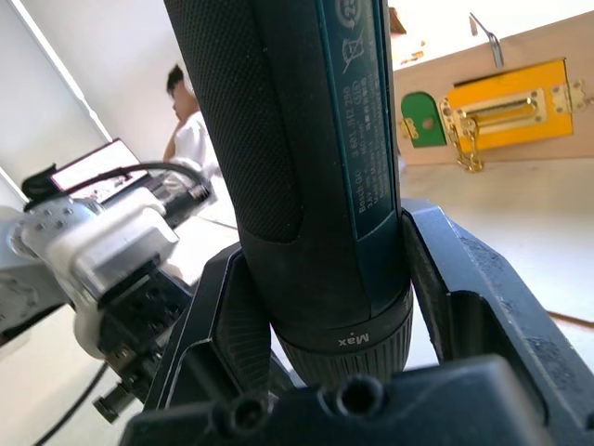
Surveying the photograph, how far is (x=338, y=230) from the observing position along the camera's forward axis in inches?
2.57

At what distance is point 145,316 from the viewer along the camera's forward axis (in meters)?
0.17

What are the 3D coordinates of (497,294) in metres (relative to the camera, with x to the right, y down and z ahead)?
(0.032, 0.012, 0.057)

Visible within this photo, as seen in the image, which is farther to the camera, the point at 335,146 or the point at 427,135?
the point at 427,135

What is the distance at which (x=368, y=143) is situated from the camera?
6.2 cm

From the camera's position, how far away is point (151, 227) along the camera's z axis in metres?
0.17

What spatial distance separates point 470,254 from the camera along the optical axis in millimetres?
63

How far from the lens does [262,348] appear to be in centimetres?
7.9

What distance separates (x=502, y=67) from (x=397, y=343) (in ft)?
1.20

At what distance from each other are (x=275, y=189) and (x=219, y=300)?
0.96 inches

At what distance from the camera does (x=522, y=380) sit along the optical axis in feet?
0.16

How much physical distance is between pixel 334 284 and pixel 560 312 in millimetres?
205

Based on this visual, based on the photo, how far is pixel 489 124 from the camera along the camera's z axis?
387 mm

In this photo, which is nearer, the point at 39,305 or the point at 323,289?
the point at 323,289

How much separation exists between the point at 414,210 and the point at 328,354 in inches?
1.47

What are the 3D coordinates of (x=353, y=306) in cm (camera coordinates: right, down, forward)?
(1.2, 1.8, 7.5)

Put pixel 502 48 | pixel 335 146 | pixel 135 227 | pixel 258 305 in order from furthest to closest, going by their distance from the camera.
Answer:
pixel 502 48 > pixel 135 227 > pixel 258 305 > pixel 335 146

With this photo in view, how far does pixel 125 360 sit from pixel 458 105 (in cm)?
39.5

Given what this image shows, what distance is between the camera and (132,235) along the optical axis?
0.16m

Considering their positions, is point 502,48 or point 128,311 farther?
point 502,48

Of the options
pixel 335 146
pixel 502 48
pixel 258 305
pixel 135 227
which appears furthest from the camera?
pixel 502 48

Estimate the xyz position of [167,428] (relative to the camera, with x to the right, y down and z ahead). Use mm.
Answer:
(-18, 29, 50)

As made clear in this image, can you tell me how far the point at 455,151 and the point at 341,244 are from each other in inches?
17.12
